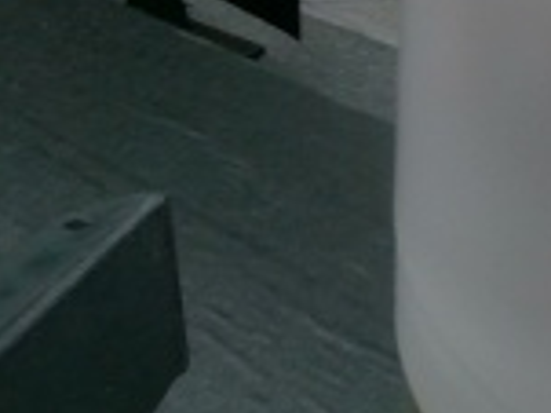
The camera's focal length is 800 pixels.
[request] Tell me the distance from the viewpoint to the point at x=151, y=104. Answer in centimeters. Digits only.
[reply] 37.4
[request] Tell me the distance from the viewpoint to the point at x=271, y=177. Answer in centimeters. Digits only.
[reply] 33.0
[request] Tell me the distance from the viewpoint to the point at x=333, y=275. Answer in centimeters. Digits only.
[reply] 28.7
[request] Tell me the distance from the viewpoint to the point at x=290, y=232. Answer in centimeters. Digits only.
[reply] 30.6
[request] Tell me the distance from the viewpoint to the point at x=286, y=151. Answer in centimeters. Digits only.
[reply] 34.1
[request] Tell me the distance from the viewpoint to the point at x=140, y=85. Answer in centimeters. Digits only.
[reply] 38.6
